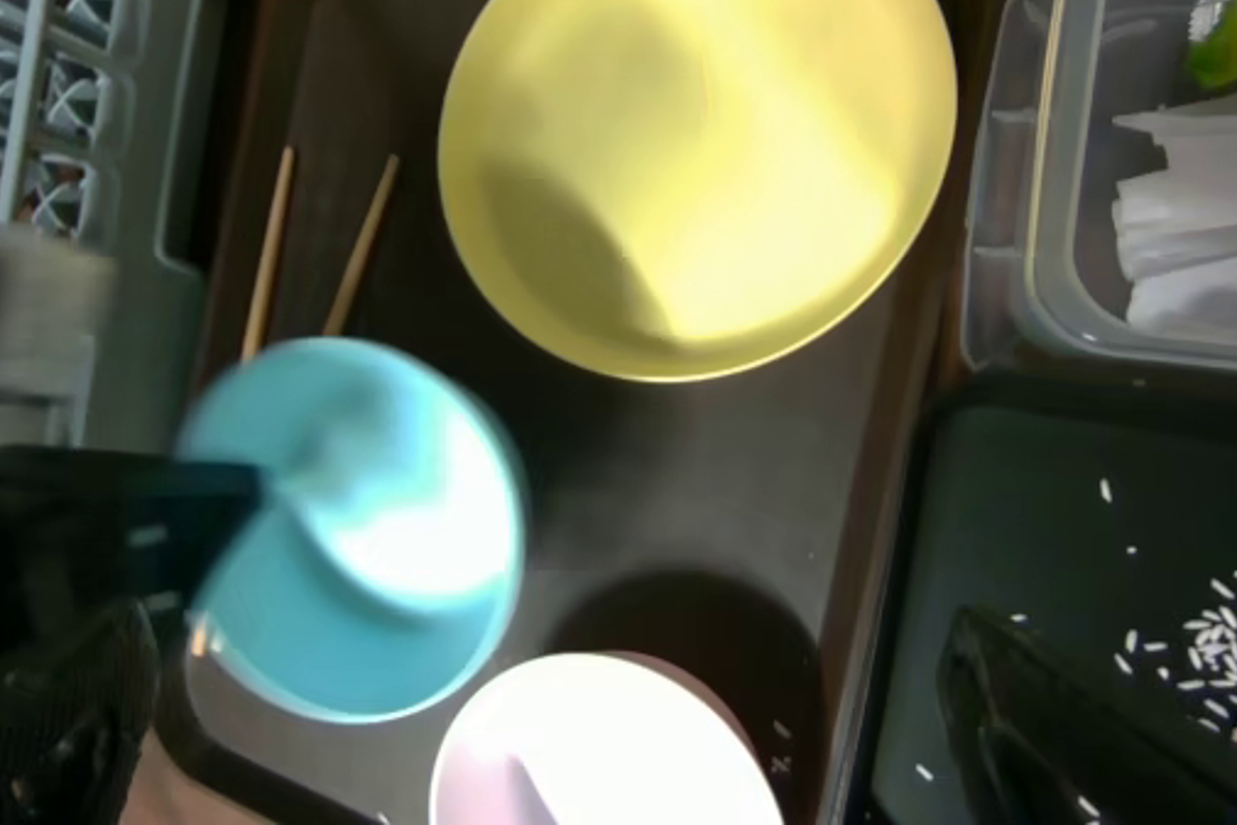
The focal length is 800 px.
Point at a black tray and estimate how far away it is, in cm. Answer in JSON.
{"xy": [1015, 539], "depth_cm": 25.6}
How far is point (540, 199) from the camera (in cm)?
32.2
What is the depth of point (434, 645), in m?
0.279
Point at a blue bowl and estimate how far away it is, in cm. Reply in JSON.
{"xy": [356, 603], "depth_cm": 29.8}
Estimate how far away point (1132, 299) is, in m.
0.234
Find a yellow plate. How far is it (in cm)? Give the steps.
Location: (699, 116)
Endpoints: (439, 162), (946, 162)
Apparent size = 946 − 439 = 507 px
Actual size ≈ 18.5 cm
Depth = focal length × actual size / apparent size = 800 × 18.5 / 507 = 29.2 cm
